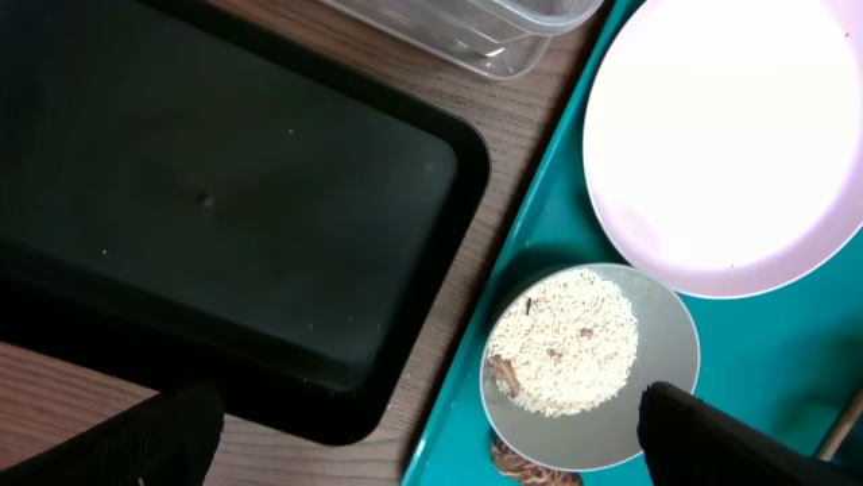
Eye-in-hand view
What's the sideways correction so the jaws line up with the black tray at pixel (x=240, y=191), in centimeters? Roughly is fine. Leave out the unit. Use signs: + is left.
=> 11
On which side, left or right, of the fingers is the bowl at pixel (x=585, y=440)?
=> right
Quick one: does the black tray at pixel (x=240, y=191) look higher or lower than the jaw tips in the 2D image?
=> higher
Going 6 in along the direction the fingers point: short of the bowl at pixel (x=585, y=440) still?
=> no
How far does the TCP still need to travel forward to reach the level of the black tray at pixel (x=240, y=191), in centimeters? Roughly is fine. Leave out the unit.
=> 16
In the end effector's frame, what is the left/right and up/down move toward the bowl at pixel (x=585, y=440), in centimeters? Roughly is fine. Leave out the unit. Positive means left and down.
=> [-9, 14]
